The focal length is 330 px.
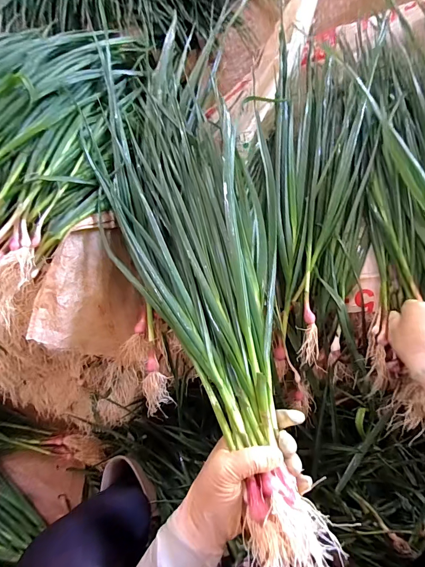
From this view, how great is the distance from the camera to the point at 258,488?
0.859ft

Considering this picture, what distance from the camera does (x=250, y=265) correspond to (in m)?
0.39

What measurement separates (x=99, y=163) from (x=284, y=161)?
264 mm

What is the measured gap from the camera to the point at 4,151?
445 mm

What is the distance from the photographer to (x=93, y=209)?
46.1cm

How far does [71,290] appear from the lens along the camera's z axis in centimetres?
42.4

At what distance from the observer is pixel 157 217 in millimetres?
490

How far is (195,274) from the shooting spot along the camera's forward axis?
39.6 cm

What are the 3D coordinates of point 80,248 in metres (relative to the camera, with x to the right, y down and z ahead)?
(-0.170, -0.040, 0.444)

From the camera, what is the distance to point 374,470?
1.805 feet

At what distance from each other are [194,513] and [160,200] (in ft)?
1.30

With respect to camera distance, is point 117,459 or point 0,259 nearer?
point 0,259

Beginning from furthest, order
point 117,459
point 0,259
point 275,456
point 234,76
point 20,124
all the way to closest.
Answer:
point 234,76 → point 117,459 → point 20,124 → point 0,259 → point 275,456

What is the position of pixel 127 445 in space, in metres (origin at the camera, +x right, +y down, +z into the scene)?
(-0.164, 0.319, 0.618)

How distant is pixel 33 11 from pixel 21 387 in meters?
0.78

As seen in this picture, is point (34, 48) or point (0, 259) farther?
point (34, 48)

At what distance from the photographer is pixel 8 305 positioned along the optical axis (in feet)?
1.34

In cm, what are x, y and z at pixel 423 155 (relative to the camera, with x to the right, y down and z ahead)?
(30.5, -17.9, 49.6)

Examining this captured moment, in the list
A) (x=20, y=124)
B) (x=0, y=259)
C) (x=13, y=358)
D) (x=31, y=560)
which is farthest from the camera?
(x=20, y=124)

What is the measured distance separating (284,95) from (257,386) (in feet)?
1.41

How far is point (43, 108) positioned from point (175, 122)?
18.5 cm

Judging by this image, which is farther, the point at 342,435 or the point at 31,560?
the point at 342,435

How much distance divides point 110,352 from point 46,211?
203mm
